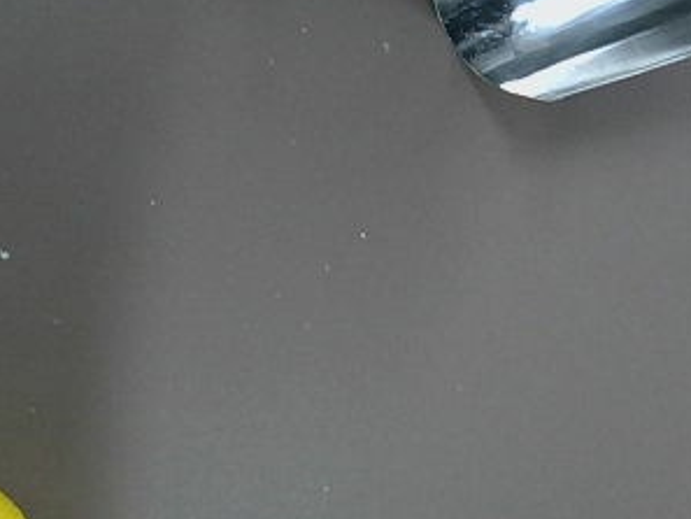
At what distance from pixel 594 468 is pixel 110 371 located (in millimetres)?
166

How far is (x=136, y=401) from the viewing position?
0.36 m

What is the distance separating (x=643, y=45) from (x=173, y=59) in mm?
150

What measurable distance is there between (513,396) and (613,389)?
0.03m

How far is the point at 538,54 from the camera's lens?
0.34m

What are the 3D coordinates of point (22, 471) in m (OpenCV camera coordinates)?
(-0.107, 0.070, 0.356)

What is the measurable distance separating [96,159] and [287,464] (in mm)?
119

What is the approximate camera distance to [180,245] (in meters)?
0.35

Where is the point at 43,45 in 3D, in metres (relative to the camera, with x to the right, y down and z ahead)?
(-0.098, -0.069, 0.347)

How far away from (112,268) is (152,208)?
0.078ft

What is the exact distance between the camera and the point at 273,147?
354mm

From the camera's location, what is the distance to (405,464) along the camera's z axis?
0.36 m

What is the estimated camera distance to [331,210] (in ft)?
1.17

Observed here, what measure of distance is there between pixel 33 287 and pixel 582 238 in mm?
183

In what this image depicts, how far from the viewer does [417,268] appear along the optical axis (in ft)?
1.18

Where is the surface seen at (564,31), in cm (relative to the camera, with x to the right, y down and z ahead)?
(6.9, -7.2, 34.1)

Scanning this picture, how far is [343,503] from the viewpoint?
363 mm

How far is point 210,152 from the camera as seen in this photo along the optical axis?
353 mm
